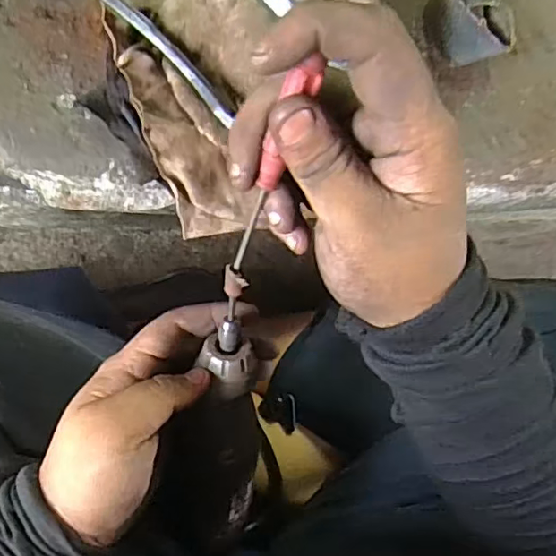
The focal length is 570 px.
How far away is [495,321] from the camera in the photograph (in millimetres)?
227

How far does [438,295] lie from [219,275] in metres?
0.357

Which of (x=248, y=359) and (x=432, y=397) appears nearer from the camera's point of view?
(x=432, y=397)

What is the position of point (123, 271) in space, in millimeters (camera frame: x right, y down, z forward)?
(-148, -6, 536)

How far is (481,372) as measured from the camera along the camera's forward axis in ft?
0.743

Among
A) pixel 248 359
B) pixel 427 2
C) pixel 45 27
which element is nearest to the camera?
pixel 248 359

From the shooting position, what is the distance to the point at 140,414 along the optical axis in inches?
9.60

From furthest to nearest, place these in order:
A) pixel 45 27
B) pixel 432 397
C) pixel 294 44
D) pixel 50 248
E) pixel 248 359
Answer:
pixel 50 248 > pixel 45 27 > pixel 248 359 > pixel 432 397 > pixel 294 44

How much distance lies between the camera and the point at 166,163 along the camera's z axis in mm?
318

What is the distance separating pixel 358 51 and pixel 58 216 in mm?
356

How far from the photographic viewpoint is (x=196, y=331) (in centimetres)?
28.4

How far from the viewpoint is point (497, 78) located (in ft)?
1.240

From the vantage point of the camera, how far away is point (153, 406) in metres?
0.249

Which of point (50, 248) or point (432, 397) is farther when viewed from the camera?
point (50, 248)

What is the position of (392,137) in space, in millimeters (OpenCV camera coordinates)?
(36, -45, 189)

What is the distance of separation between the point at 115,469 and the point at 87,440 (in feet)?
0.058

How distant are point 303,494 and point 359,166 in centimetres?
32.6

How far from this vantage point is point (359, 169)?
0.195m

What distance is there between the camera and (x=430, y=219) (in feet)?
0.638

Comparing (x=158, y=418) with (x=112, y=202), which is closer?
(x=158, y=418)

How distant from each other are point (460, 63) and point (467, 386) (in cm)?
22.0

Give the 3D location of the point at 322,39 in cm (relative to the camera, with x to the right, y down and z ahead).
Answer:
(1.3, -6.9, 17.4)

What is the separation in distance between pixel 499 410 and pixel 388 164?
4.38 inches
